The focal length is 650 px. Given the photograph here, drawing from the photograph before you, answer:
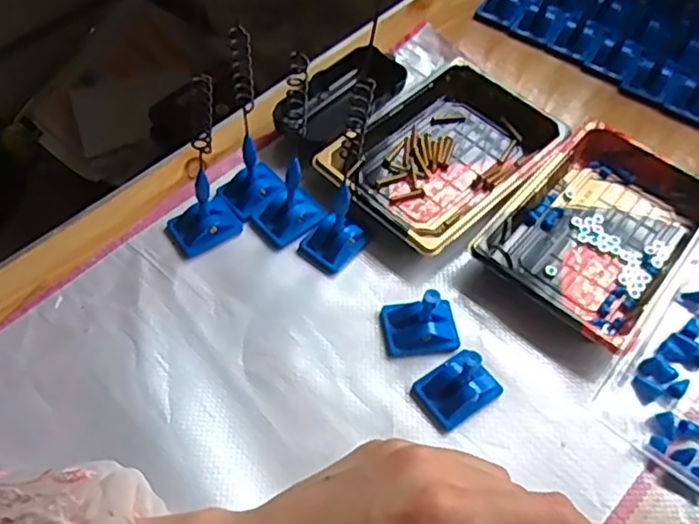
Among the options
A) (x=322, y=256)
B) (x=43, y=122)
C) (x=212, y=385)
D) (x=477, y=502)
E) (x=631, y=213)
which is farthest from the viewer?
(x=43, y=122)

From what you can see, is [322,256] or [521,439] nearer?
[521,439]

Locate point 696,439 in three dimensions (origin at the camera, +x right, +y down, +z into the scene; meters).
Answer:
(0.196, 0.101, 0.396)

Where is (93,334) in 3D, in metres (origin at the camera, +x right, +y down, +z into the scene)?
(-0.160, 0.045, 0.392)

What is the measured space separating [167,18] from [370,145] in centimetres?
80.2

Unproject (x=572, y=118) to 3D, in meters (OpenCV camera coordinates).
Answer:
(0.170, -0.111, 0.524)

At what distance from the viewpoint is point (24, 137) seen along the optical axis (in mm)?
1071

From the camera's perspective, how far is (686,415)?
0.408 meters

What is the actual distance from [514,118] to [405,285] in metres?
0.176

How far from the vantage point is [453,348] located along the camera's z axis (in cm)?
41.0

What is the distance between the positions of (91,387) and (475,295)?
24.9 cm

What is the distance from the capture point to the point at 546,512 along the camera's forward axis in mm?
240

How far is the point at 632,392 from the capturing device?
413 mm

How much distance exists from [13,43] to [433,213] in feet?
2.925

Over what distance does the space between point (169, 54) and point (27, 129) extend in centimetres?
28.2

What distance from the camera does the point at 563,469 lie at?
0.380m

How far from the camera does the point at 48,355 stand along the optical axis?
381mm

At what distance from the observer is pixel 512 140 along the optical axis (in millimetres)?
515

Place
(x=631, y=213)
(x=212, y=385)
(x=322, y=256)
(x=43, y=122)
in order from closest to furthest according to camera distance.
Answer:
(x=212, y=385)
(x=322, y=256)
(x=631, y=213)
(x=43, y=122)

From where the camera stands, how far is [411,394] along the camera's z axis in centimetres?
39.6

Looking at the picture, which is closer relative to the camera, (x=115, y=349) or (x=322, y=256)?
(x=115, y=349)

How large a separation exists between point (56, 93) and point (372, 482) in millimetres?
1046

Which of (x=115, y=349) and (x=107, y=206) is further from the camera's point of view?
(x=107, y=206)
